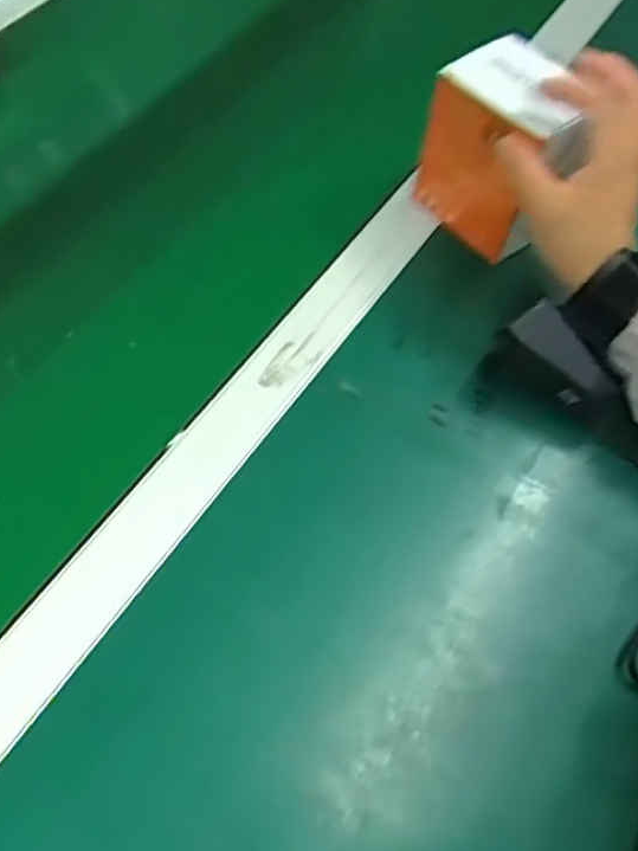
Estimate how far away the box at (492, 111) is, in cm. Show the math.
Endpoints: (560, 62), (429, 210)
Physical size ≈ 12.8 cm
Size in the image = √((560 - 429)² + (210 - 62)²) = 198 px
Focal length ≈ 750 px
Distance = focal length · physical size / size in the image = 750 · 12.8 / 198 = 48.5 cm
